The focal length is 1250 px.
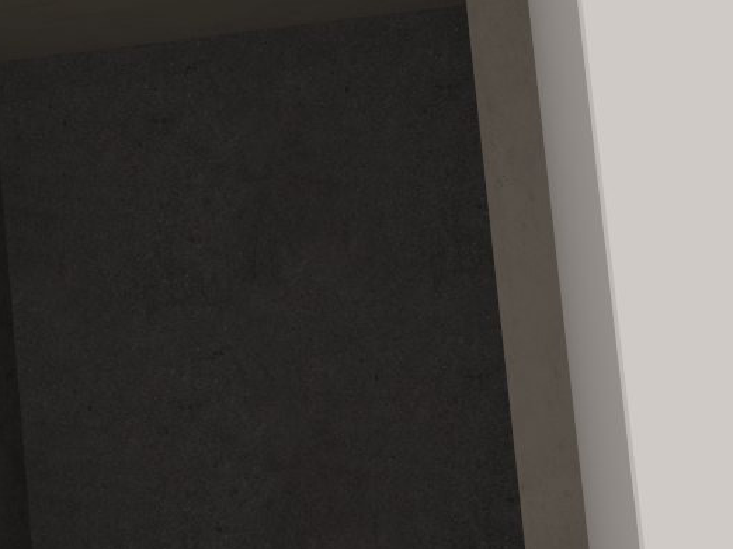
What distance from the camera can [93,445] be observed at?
435 cm

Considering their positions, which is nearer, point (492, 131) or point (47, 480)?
point (492, 131)

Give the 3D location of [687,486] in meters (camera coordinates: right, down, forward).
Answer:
(0.11, 0.07, 0.42)

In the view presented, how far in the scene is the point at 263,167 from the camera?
435 cm

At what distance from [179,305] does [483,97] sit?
145 centimetres

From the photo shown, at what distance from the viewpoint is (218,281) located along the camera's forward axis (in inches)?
171

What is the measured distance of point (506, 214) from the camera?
3.43m

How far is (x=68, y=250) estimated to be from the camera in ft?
14.5

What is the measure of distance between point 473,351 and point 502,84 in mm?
1084

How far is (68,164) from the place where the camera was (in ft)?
14.6

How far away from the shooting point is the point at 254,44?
4.40m

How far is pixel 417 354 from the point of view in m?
4.23

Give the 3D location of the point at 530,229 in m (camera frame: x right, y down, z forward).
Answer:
(0.45, -0.12, 3.41)

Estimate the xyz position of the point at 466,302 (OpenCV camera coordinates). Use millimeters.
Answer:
(342, 96, 4219)

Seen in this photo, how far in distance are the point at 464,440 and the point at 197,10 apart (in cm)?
167

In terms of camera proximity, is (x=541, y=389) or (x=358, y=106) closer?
(x=541, y=389)

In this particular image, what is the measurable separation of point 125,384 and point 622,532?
3962 millimetres

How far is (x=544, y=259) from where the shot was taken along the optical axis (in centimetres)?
340

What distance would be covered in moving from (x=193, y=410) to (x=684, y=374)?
397 centimetres

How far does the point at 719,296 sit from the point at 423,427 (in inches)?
150

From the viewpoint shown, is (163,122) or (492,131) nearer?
(492,131)

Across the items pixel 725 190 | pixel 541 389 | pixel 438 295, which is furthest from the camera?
pixel 438 295

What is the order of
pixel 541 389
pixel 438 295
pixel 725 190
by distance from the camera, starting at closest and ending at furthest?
1. pixel 725 190
2. pixel 541 389
3. pixel 438 295
